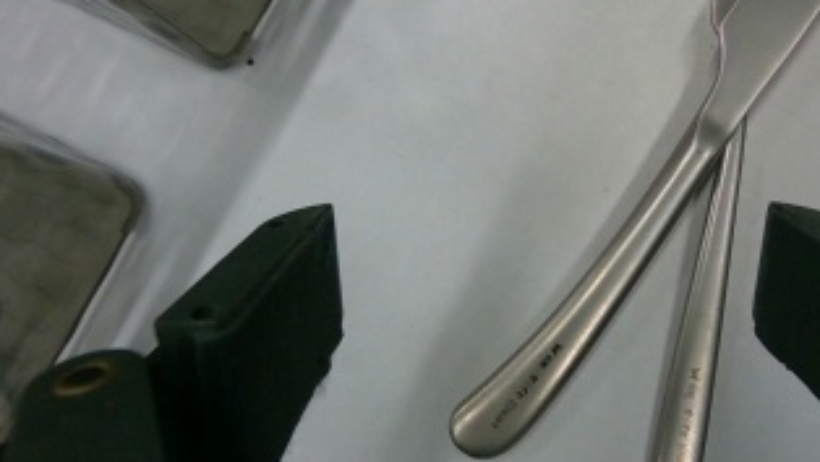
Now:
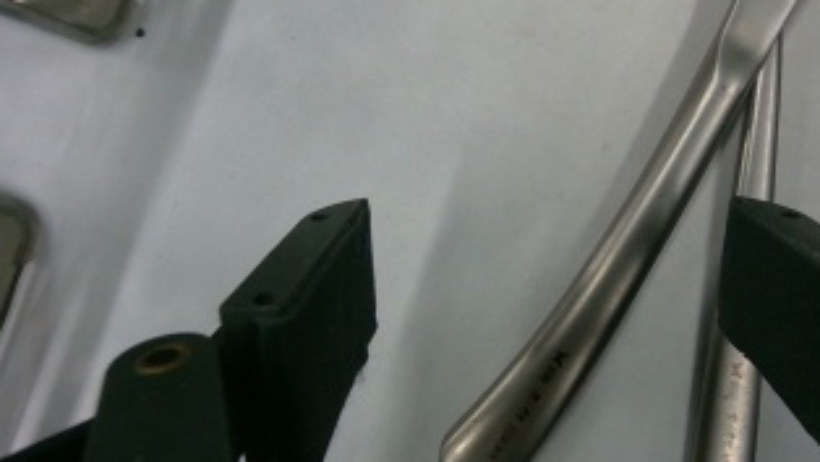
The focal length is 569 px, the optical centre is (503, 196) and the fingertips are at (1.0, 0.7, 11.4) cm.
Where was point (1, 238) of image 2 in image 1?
[116, 210]
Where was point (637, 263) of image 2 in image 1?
[623, 280]
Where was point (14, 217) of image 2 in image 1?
[127, 195]
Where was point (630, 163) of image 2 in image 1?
[623, 203]
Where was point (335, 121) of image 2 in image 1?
[395, 147]
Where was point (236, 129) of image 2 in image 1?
[316, 144]
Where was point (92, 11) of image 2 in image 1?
[219, 43]
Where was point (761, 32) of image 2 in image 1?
[730, 115]
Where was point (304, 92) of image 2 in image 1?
[373, 122]
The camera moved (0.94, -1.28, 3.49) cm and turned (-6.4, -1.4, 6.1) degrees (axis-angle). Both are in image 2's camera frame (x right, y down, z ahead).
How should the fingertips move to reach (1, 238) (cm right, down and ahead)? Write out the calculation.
Same point in image 1: (116, 210)
Lens distortion: small
Corrected for the turn = (116, 210) rotated by (6.4, 1.4, -6.1) degrees = (136, 186)
Parallax in x = 136 − 1 = 135 px
Pixels from centre = 136 − 503 = -367 px
Depth = (focal length × move right − pixels from centre × move ahead) ÷ parallax = (569 × 0.94 − (-367) × 3.49) ÷ 135 = (534.86 − (-1280.83)) ÷ 135 = 1815.69 ÷ 135 = 13.4 cm
Right of the camera ≈ -12.0 cm
Down from the camera ≈ 1.0 cm
Offset = (right, down, depth) − fingertips = (-12.0, 1.0, 13.4) − (1.0, 0.7, 11.4) = (-13.0, 0.3, 2.0) cm
Between the fingers? no
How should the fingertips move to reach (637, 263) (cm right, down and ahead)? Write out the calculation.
Same point in image 1: (623, 280)
Lens distortion: small
Corrected for the turn = (623, 280) rotated by (6.4, 1.4, -6.1) degrees = (641, 202)
Parallax in y = 202 − 263 = -61 px
Pixels from centre = 202 − 196 = 6 px
Depth = (focal length × move down − pixels from centre × move ahead) ÷ parallax = (569 × (-1.28) − 6 × 3.49) ÷ (-61) = (-728.32 − 20.94) ÷ (-61) = -749.26 ÷ (-61) = 12.3 cm
Right of the camera = (x − centre x) × depth ÷ focal length = (637 − 503) × 12.3 ÷ 569 = 2.9 cm
Down from the camera = (y − centre y) × depth ÷ focal length = (263 − 196) × 12.3 ÷ 569 = 1.4 cm
Offset = (right, down, depth) − fingertips = (2.9, 1.4, 12.3) − (1.0, 0.7, 11.4) = (1.9, 0.7, 0.9) cm
Between the fingers? maybe
